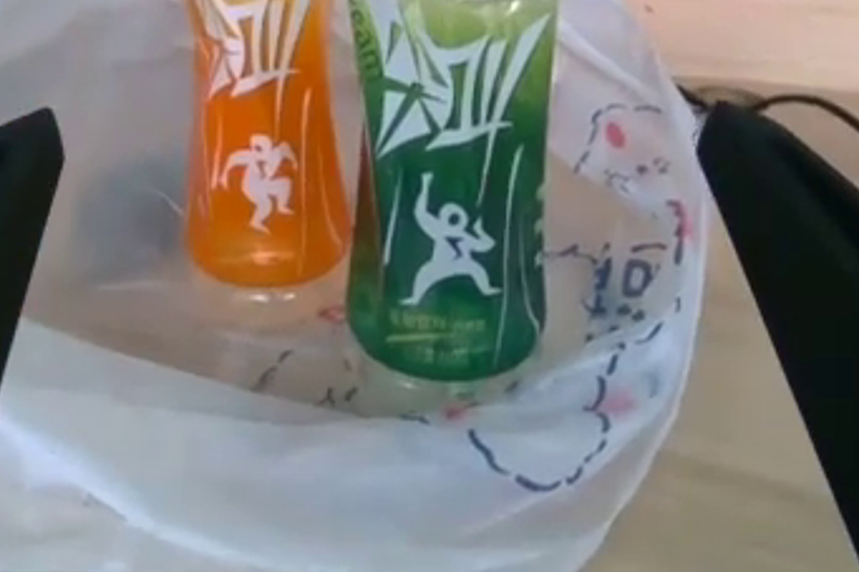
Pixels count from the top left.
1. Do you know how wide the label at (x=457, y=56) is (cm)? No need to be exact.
Approx. 6 centimetres.
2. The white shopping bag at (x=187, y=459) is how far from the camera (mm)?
Approx. 220 millimetres.
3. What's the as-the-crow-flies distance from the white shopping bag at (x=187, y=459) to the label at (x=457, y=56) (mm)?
Approx. 131 millimetres.
